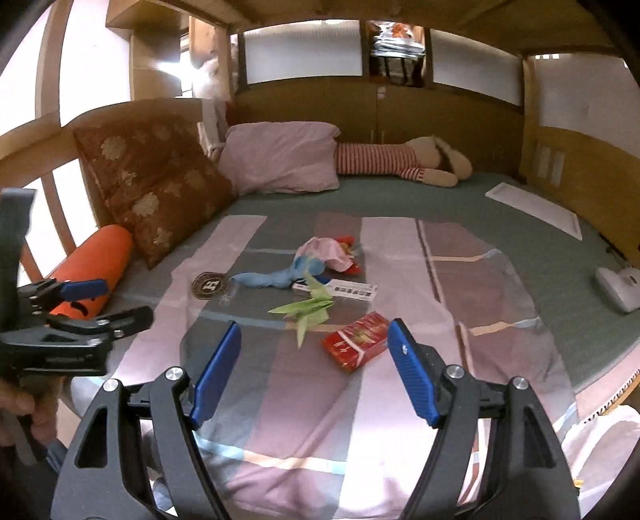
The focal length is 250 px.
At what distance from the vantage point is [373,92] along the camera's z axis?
1117 millimetres

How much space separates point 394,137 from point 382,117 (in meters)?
0.130

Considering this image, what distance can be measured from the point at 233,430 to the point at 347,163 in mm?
1014

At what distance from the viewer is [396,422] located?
22.2 cm

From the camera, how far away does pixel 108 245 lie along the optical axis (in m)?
0.408

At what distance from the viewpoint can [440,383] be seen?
0.070 meters

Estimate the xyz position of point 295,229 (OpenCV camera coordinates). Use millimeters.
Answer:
(-57, -80, 627)

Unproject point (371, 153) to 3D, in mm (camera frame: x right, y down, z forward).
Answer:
(241, -473, 1000)

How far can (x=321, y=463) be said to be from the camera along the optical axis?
0.189 meters

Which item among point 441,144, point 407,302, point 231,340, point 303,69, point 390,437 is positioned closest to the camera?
point 231,340

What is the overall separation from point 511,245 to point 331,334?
22.10 inches

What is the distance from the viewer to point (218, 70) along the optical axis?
1030 mm

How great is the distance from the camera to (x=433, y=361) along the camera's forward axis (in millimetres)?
81

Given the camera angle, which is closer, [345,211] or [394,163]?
[345,211]

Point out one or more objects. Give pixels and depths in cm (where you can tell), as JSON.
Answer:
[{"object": "white bin bag", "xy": [600, 448]}, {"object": "red box", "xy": [356, 346], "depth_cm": 29.1}]

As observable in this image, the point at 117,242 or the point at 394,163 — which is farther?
the point at 394,163

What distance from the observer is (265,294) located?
42.4 cm

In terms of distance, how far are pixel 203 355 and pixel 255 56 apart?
166.8cm
